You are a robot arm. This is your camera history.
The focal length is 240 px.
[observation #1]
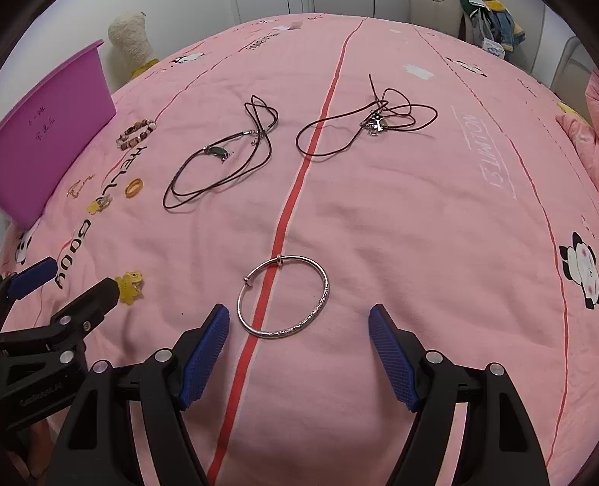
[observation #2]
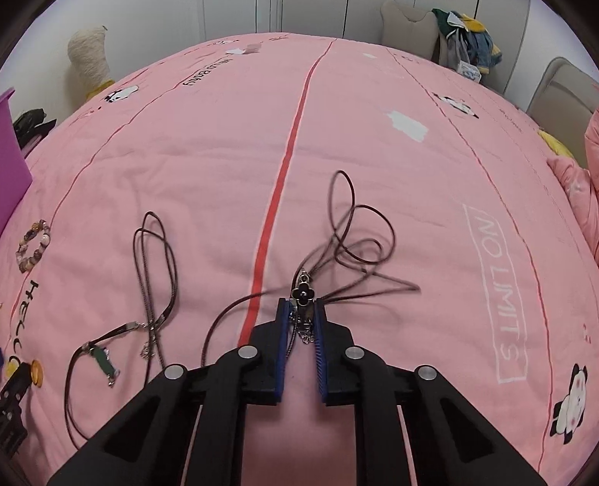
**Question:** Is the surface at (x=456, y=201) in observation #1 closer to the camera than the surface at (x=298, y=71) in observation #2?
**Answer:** yes

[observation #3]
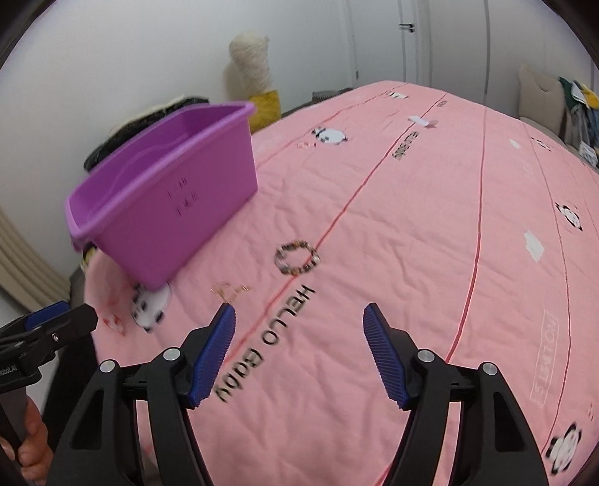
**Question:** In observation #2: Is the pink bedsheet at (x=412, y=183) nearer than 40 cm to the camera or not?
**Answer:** yes

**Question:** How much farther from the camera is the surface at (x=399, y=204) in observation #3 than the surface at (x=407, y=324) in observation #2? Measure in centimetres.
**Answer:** 28.8 cm

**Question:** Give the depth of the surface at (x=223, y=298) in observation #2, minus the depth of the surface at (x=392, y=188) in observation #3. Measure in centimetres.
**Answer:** -31.3 cm

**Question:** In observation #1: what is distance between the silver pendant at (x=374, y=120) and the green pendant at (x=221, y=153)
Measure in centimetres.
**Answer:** about 14.7 cm

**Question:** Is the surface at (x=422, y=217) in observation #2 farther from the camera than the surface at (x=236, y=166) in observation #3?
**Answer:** no

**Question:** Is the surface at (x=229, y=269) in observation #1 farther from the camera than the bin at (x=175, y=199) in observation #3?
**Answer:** no

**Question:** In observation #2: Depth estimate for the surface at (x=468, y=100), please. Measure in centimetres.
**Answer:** about 45.4 cm

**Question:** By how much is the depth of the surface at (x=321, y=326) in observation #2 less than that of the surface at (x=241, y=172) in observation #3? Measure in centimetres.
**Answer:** 31.2 cm

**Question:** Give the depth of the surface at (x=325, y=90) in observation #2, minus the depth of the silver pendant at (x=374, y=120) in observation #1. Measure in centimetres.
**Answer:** 10.2 cm

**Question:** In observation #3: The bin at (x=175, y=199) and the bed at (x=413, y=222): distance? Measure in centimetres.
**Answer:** about 37.9 cm

